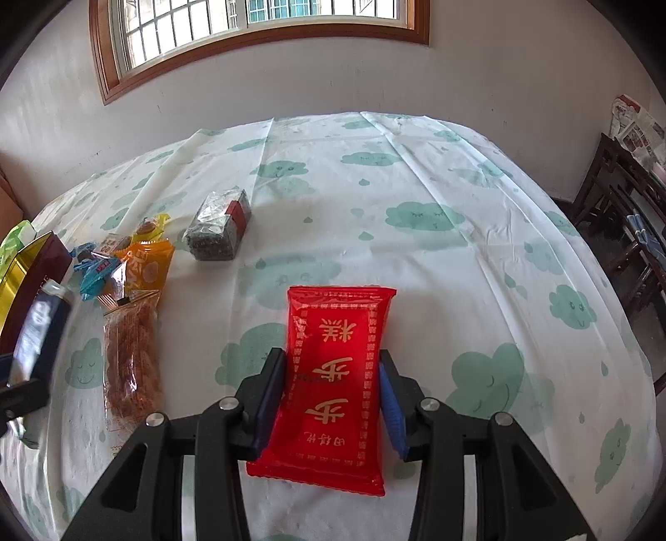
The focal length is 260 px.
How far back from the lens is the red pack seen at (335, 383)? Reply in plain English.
The red pack seen at (335, 383) appears at a camera distance of 108 mm.
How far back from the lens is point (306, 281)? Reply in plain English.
Point (306, 281) appears at a camera distance of 166 mm.
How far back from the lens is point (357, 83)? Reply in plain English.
Point (357, 83) appears at a camera distance of 823 mm.
